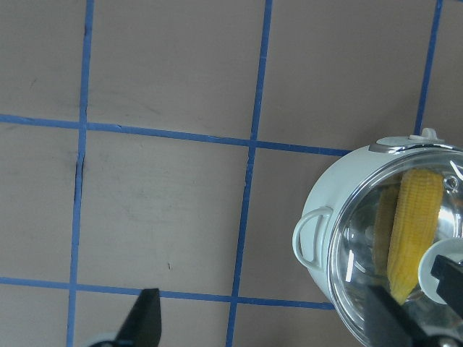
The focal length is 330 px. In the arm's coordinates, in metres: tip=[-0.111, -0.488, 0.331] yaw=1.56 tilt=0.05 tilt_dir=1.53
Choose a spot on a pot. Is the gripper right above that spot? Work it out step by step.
Pot: pixel (319, 210)
Spot straight below the gripper: (231, 189)
Error right in the image ≈ 0.096 m
Error up in the image ≈ -0.009 m
Image right, in the arm's axes = (cos(yaw), sin(yaw)) = (cos(1.56), sin(1.56)) = (0.011, 1.000)
Image up, in the arm's axes = (-sin(yaw), cos(yaw)) = (-1.000, 0.011)
Move = error right × image right + error up × image up = 0.096 × (0.011, 1.000) + (-0.009) × (-1.000, 0.011) = (0.010, 0.096) m
New position = tip + move = (-0.111, -0.488) + (0.010, 0.096) = (-0.101, -0.392) m
Length of the move = √(0.010² + 0.096²) = 0.097 m
Lined up (within 0.02 m)? 0.097 ≥ 0.02, so no
